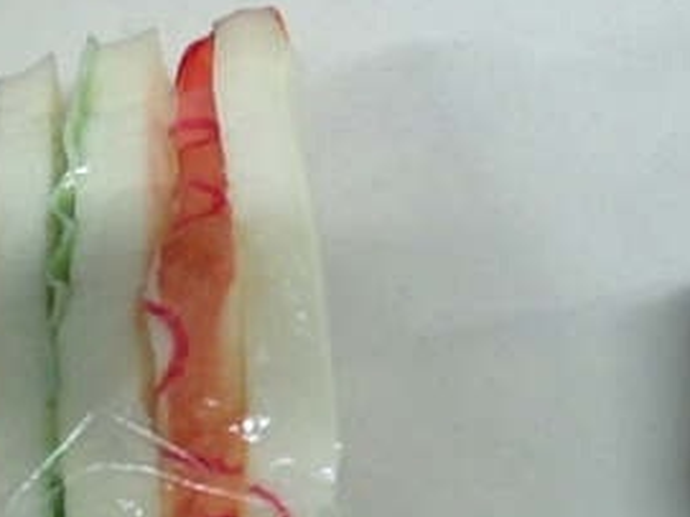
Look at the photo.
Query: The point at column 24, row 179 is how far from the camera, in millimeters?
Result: 147 mm
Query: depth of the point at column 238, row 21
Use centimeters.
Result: 16.3 cm
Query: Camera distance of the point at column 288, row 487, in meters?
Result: 0.124 m
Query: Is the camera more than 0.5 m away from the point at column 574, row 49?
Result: no
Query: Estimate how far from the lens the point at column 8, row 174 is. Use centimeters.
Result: 14.8 cm
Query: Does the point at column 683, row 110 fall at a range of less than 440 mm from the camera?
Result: yes
